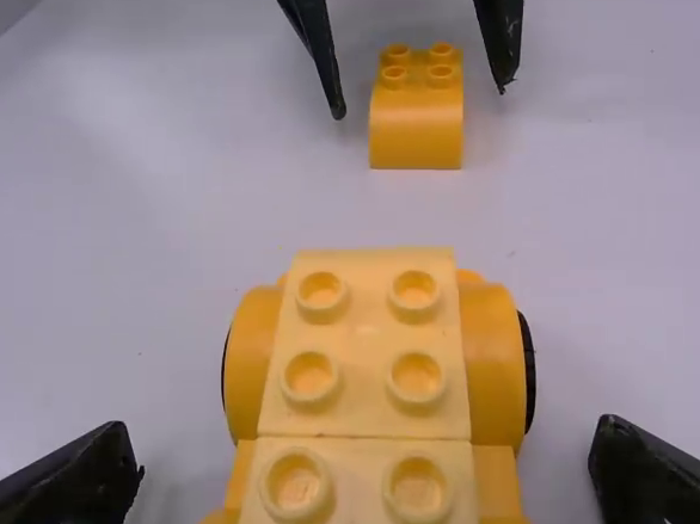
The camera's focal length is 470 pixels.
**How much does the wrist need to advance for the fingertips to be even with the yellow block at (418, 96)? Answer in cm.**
9.9 cm

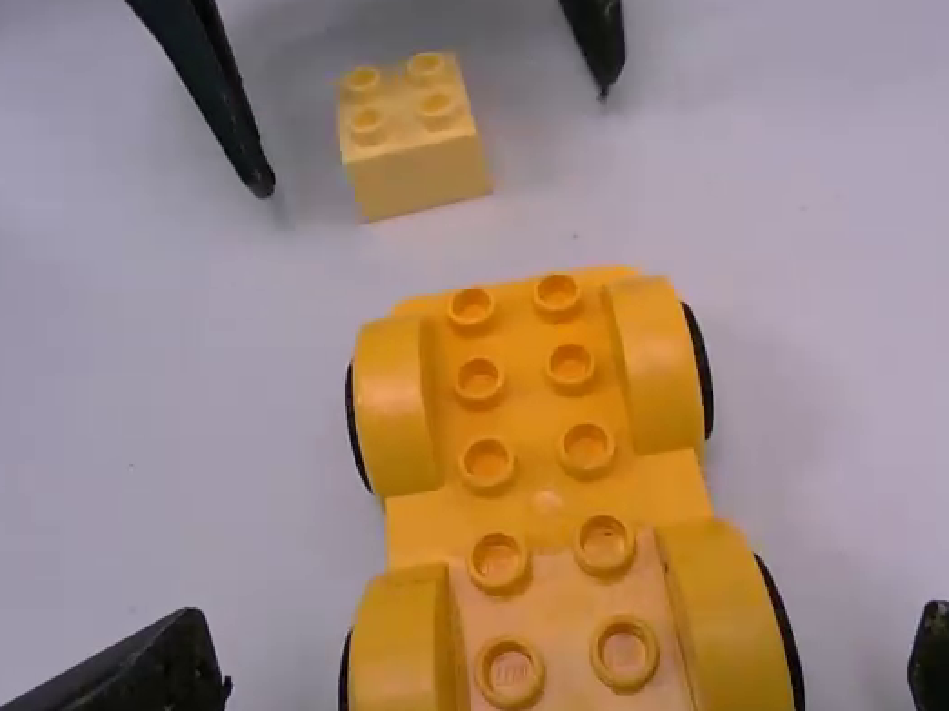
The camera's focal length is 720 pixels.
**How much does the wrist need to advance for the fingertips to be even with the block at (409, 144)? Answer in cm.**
10.2 cm

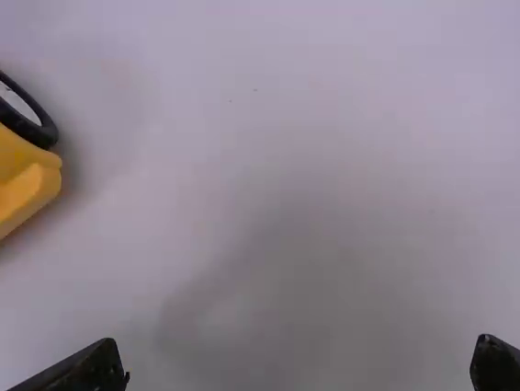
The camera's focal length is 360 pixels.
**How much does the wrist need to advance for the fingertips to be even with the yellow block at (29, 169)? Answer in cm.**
1.0 cm

